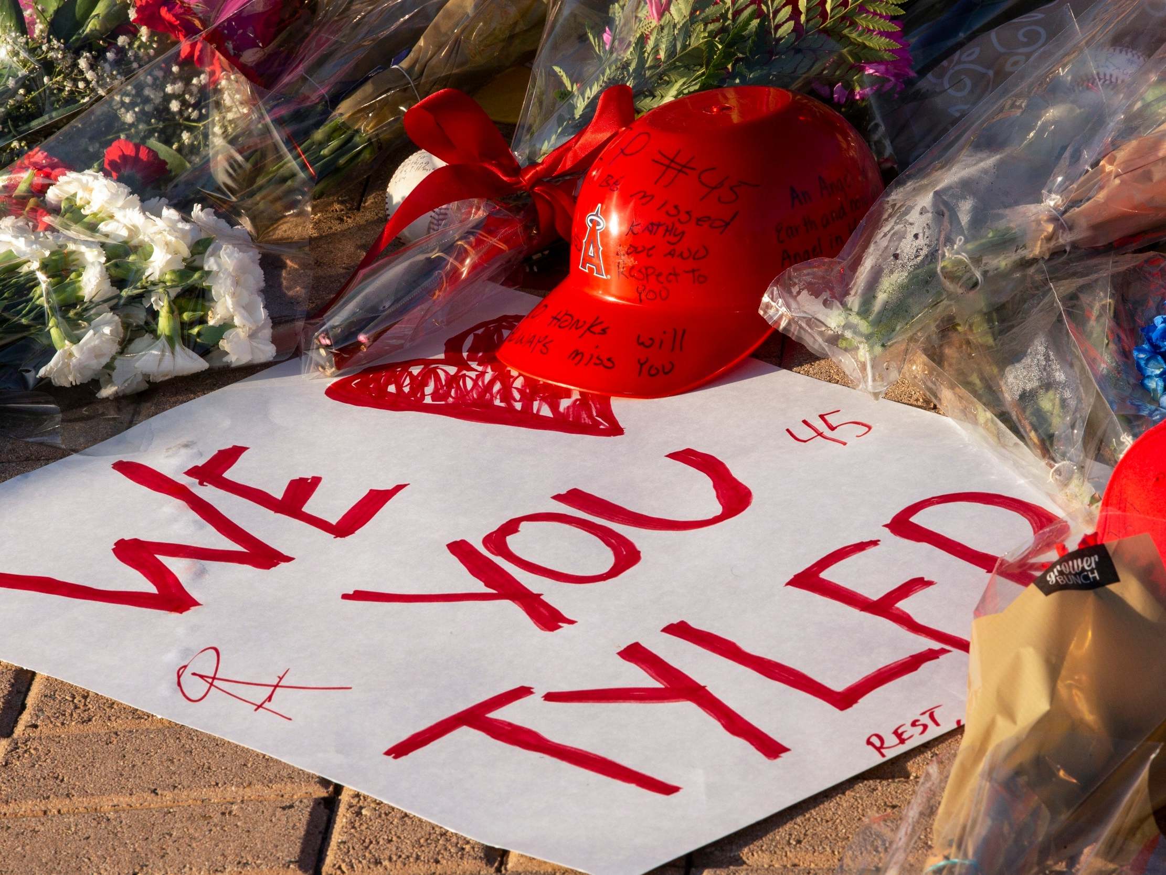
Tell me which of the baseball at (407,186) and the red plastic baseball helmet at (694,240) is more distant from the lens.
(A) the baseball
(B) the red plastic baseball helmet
(A) the baseball

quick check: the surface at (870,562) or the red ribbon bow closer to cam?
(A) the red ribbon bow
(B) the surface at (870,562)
(B) the surface at (870,562)

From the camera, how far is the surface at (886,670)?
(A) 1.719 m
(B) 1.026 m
(B) 1.026 m

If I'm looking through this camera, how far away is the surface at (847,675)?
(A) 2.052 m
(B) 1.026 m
(B) 1.026 m

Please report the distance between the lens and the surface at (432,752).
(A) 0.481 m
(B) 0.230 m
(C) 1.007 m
(C) 1.007 m

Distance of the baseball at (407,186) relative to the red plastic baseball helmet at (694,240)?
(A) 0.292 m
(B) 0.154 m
(A) 0.292 m

